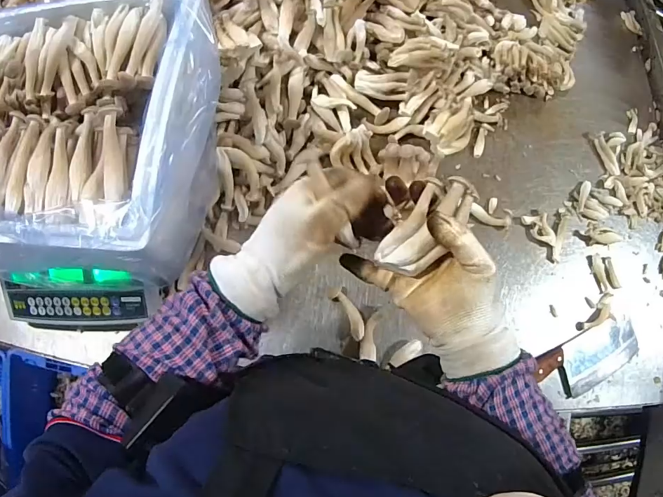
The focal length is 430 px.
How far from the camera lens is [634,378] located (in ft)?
2.127

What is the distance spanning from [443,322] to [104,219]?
30.5 centimetres

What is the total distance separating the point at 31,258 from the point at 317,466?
52.9cm

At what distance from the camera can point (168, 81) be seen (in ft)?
1.261

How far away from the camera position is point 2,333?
1.765 feet

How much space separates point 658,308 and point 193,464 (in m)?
0.877

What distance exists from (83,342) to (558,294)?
0.761m

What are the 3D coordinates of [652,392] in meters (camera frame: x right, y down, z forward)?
(0.627, 0.286, 0.643)

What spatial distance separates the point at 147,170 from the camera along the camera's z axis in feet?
1.194

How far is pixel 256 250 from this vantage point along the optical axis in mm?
340

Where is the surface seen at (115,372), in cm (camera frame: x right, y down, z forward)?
(-17.4, 9.7, 30.3)

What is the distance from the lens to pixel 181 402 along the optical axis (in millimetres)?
280

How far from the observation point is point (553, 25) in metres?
0.722

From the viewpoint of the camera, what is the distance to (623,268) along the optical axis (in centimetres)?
68.0

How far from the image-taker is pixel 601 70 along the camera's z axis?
31.06 inches

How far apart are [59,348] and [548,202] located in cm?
83.9

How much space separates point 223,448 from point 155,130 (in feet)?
0.962

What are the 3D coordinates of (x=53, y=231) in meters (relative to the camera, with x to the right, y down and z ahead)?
(-0.255, -0.017, 0.335)
